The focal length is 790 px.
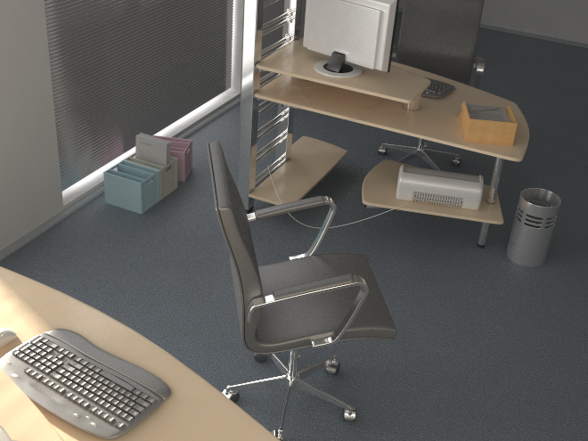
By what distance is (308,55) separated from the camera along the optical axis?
418cm

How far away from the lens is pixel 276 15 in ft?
20.0

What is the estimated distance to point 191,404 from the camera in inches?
84.4

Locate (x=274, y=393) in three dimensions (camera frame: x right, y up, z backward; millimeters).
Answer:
(-79, -710, -3246)

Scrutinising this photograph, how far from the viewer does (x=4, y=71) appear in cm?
364

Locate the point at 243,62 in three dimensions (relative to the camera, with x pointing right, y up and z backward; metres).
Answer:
(-0.26, 0.81, -4.04)

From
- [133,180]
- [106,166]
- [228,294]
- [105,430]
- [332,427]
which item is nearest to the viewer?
[105,430]

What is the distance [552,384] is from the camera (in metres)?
3.40

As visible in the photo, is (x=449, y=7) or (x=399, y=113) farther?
(x=449, y=7)

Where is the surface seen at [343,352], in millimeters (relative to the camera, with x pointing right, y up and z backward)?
(219, -583, -3496)

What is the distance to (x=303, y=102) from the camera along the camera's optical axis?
4.04m

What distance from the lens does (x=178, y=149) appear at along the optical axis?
15.4 ft

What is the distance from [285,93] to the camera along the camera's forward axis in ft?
13.5

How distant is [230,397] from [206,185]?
1.85 metres

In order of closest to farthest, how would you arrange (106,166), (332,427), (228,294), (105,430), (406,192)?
(105,430) < (332,427) < (228,294) < (406,192) < (106,166)

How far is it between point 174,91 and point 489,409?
297 centimetres

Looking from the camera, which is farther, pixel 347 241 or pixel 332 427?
pixel 347 241

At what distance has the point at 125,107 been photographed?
15.4 feet

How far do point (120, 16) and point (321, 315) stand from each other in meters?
2.43

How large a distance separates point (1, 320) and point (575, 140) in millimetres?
4485

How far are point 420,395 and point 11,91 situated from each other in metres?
2.32

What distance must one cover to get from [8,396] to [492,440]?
194 centimetres
